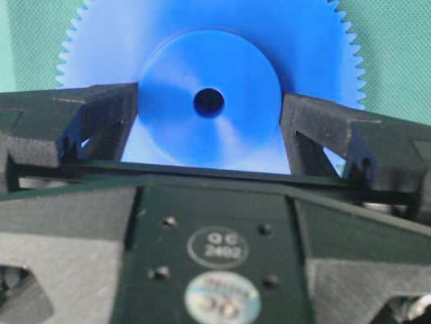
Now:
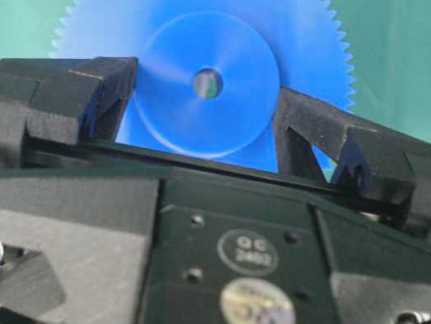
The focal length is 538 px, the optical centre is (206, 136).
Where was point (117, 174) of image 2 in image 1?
moved
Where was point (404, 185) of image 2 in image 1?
moved
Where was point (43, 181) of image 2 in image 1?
moved
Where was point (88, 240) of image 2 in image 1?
moved
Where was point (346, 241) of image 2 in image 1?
moved
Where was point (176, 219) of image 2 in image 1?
moved
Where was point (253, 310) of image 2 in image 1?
moved
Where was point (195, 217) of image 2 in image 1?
moved
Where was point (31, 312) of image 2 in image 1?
moved
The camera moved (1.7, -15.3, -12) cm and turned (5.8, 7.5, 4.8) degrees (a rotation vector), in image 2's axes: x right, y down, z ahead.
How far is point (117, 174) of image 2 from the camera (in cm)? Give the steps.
Same point in image 1: it moved, so can't triangulate
Estimated depth ~ 10.1 cm
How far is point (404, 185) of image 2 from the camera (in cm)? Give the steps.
Same point in image 1: it moved, so can't triangulate
Estimated depth ~ 11.9 cm
